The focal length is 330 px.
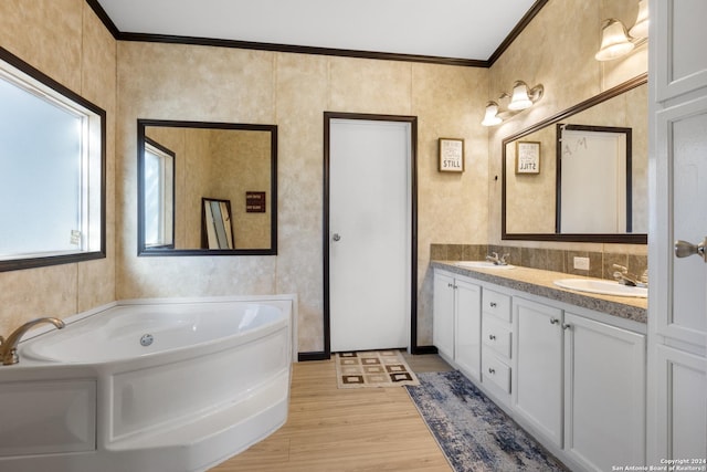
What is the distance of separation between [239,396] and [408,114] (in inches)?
99.1

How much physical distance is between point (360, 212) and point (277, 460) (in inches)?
76.7

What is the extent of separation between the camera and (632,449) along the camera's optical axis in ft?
3.93

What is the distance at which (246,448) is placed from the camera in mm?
1547

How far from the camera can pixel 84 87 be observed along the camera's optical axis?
7.02ft

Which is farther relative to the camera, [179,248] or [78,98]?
[179,248]

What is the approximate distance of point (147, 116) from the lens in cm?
260

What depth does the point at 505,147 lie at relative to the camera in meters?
2.82

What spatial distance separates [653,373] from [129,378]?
1867mm

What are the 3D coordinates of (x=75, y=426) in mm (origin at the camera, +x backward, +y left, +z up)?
(-1214, 1021, -698)

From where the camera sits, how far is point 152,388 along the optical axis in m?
1.33

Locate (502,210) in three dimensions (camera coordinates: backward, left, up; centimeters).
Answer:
(-284, -128, 22)

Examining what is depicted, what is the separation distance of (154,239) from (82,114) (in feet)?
3.19

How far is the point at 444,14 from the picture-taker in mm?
2434

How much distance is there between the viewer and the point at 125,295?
8.50 feet

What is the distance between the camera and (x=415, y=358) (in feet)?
9.46

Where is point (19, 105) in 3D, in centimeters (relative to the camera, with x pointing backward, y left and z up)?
(-171, 173, 68)

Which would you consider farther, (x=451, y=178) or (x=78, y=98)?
(x=451, y=178)

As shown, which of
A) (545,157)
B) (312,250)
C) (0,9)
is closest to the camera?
(0,9)

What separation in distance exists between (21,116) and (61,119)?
0.34 meters

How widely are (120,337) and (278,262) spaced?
1.17 metres

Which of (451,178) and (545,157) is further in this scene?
(451,178)

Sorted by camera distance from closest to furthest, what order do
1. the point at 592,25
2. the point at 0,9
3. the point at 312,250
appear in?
the point at 0,9, the point at 592,25, the point at 312,250
